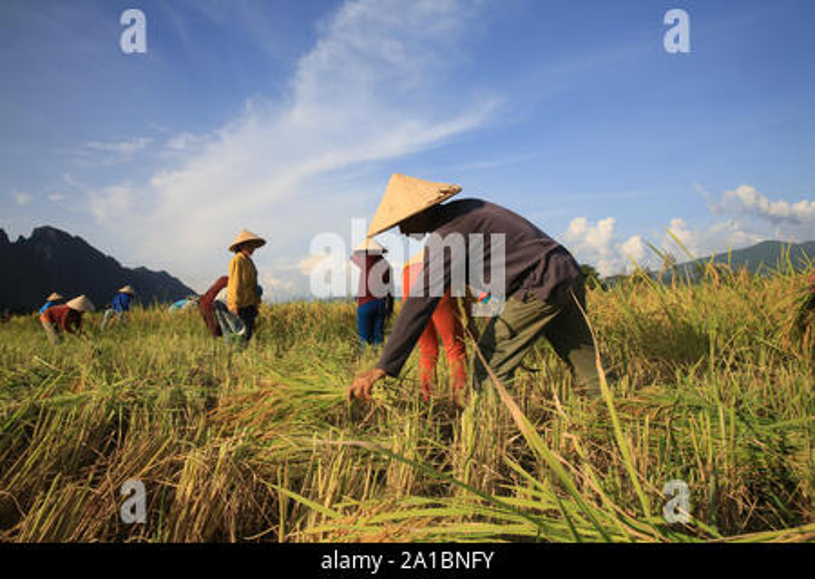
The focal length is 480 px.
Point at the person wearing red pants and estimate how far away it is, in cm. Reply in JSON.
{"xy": [435, 333], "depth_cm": 270.6}
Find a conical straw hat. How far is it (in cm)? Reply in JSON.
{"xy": [408, 201], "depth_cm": 199.6}
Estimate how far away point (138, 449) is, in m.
1.740
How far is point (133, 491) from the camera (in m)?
1.575
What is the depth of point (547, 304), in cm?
202.5
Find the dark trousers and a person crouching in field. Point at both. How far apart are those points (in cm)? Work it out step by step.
Dark trousers: pixel (535, 326), depth ≈ 203.0 cm
Person crouching in field: pixel (524, 284), depth ≈ 203.2 cm
Difference in the image plane ≈ 18.1 cm
Depth difference = 203.2 - 203.0 = 0.2 cm
Straight-line distance = √(difference in the image plane² + depth difference²) = √(18.1² + 0.2²) = 18.1 cm
